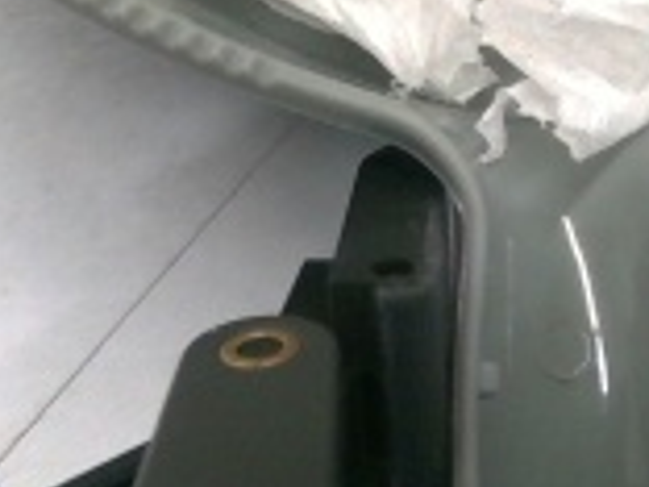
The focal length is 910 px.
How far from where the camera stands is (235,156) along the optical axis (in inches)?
4.90

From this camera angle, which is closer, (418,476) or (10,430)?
(418,476)

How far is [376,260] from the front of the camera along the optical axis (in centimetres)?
8.6

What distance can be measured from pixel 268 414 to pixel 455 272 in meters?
0.029

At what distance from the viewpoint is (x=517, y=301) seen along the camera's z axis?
3.69 inches

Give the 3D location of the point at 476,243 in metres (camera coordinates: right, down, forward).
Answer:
(0.016, 0.000, 0.091)

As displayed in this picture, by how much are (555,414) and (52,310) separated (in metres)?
0.064

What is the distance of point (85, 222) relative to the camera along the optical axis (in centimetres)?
12.1

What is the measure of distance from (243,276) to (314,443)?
0.177 ft

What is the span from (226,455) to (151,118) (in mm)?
67

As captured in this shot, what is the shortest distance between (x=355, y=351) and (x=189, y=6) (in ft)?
0.164

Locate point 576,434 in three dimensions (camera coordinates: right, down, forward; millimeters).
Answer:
(25, 19, 86)

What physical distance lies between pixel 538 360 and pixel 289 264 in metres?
0.041

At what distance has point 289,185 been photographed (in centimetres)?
12.4

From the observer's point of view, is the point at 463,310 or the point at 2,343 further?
the point at 2,343

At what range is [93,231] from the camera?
0.121m

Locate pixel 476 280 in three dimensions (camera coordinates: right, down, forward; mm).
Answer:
(15, 4, 90)

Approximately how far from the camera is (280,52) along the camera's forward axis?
0.112 meters

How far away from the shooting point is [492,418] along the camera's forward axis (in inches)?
3.43

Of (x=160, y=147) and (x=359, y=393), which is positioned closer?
(x=359, y=393)

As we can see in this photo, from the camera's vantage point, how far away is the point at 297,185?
4.88 inches
